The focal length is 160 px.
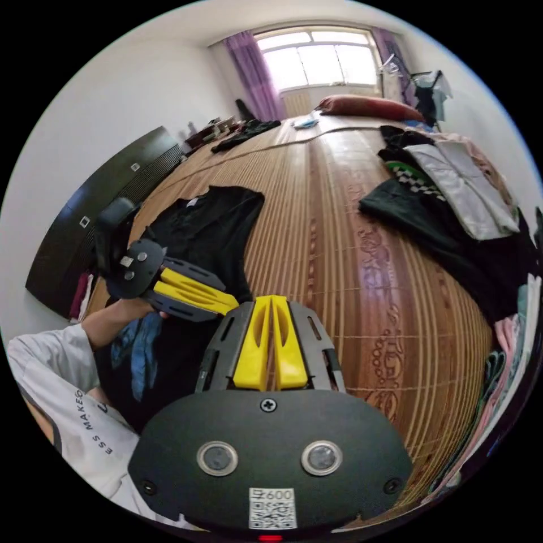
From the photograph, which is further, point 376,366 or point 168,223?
point 168,223

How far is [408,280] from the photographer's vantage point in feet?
0.832

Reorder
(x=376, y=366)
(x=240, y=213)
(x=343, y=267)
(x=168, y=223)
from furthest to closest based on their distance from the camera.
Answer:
(x=168, y=223) → (x=240, y=213) → (x=343, y=267) → (x=376, y=366)

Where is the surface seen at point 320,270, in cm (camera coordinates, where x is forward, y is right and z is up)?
(35.9, 12.1, 2.2)

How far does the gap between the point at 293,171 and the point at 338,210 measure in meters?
0.396

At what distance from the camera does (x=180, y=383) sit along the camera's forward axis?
0.364 m

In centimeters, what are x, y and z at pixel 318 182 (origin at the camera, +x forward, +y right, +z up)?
(51.4, 18.8, 35.9)

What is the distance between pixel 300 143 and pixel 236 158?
48.8 cm

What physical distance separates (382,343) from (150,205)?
1979 millimetres

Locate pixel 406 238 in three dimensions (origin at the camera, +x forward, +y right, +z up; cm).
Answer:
(28.7, 32.6, 9.7)

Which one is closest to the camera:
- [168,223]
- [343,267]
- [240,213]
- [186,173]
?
[343,267]

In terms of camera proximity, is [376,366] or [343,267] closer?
[376,366]

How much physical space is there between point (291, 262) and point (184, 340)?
389 mm

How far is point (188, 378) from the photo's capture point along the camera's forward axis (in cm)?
36.5

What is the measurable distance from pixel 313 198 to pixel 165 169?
9.931ft

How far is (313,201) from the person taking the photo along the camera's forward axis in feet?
1.571

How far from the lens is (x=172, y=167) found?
2191 mm

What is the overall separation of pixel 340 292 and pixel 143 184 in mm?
3006

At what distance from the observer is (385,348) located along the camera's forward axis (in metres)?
0.222

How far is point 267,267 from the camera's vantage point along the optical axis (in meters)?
0.438

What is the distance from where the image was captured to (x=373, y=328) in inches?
9.72

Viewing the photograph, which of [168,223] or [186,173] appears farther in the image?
[186,173]

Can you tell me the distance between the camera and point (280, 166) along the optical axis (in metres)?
0.708
